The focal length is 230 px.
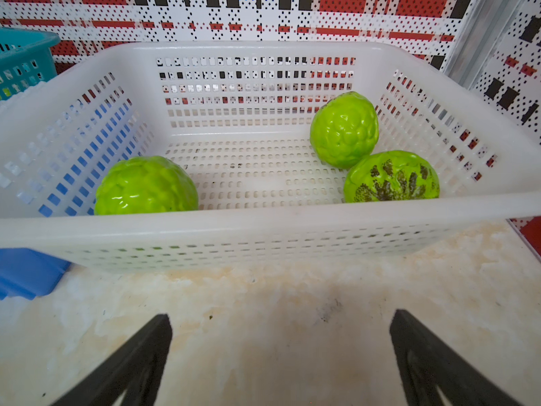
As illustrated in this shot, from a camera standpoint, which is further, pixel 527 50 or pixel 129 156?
pixel 527 50

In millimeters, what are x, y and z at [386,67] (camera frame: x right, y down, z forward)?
(143, -156, 275)

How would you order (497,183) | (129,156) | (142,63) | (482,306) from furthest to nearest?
(142,63)
(129,156)
(482,306)
(497,183)

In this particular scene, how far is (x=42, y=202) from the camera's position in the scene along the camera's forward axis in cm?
15.5

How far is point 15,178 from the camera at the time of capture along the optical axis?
0.471ft

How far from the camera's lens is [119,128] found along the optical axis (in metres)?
0.240

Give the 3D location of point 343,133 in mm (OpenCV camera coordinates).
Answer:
(77, -67, 234)

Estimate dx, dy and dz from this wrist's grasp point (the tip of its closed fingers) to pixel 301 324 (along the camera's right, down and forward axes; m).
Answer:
(0.021, 0.037, 0.078)

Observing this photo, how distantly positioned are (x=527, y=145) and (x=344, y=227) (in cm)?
14.2

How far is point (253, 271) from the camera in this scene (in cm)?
20.1

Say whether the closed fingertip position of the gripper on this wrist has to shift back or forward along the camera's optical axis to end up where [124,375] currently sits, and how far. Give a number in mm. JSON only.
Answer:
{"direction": "back", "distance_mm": 23}

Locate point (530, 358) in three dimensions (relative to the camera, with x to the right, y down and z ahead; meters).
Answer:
(0.185, 0.103, 0.158)

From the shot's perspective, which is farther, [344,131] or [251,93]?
[251,93]

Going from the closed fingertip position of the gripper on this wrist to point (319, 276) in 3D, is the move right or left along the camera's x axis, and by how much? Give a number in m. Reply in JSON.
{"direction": "right", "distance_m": 0.040}

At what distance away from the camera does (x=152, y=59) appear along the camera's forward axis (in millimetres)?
273

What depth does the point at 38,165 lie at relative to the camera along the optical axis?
0.158m

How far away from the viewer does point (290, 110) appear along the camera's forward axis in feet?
1.037

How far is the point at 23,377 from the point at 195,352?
110 millimetres

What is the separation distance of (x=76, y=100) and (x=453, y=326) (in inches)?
13.82

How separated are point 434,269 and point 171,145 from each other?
33.1cm

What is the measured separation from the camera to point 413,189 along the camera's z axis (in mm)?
169

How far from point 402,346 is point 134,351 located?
0.334ft

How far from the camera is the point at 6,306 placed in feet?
0.603

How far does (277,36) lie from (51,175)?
1.184 feet

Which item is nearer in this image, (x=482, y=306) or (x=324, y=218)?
(x=324, y=218)

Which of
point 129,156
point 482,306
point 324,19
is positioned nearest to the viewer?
point 482,306

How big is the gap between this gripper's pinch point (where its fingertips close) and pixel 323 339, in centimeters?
9.2
